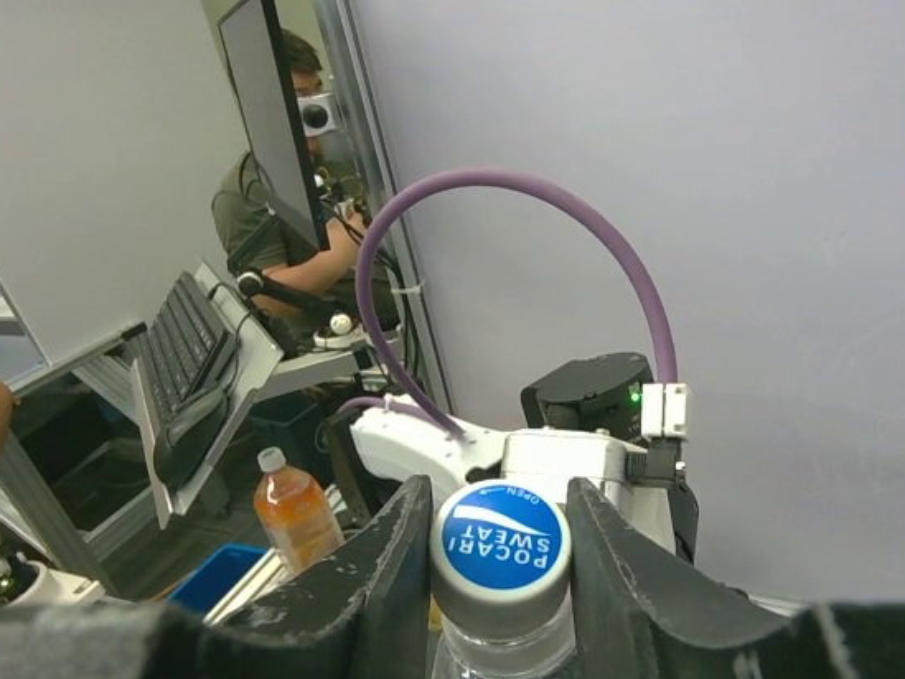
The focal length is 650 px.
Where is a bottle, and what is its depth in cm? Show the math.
Pixel: (300, 526)
Edge pixels: (262, 523), (320, 488)
Size in the image = sqrt((320 - 262)^2 + (523 - 488)^2) = 68 px
Actual size ≈ 8.3 cm
Distance = focal length * actual size / size in the image = 650 * 8.3 / 68 = 79.3 cm
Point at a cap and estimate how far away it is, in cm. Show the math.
Pixel: (498, 536)
Edge pixels: (501, 480), (501, 638)
Size in the image = 638 - 480 = 158 px
Actual size ≈ 3.2 cm
Distance = focal length * actual size / size in the image = 650 * 3.2 / 158 = 13.2 cm
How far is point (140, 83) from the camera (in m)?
1.988
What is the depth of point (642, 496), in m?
0.224
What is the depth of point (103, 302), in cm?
201.0
